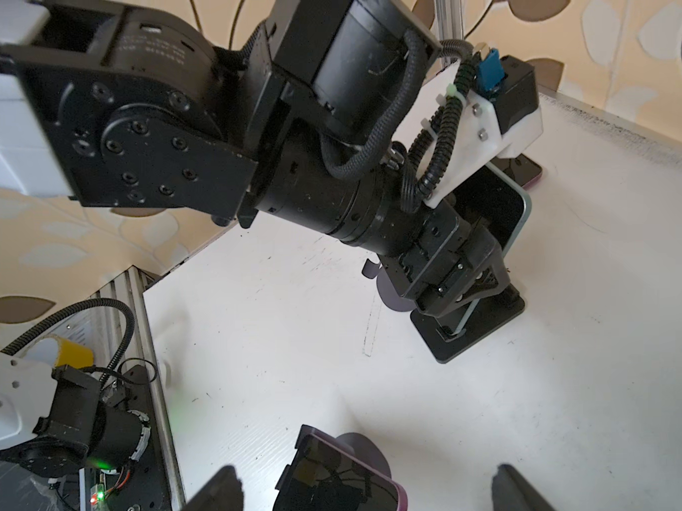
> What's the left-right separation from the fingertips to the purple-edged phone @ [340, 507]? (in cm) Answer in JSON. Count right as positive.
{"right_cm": -1.7}
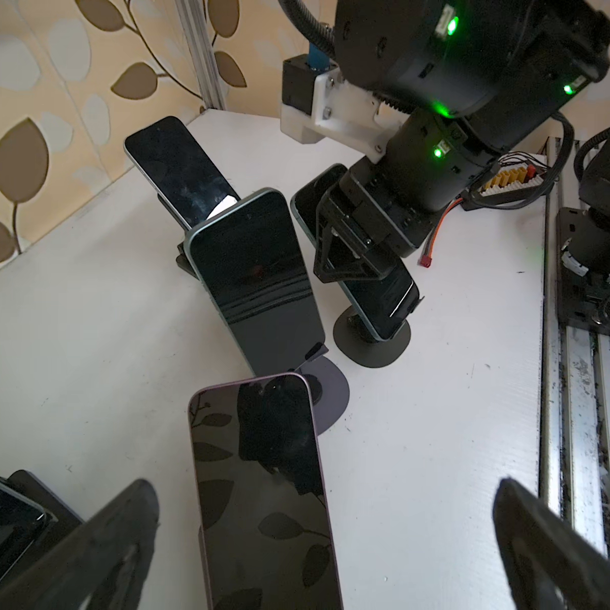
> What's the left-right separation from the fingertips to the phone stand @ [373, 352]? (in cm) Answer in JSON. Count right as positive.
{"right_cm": 5.0}
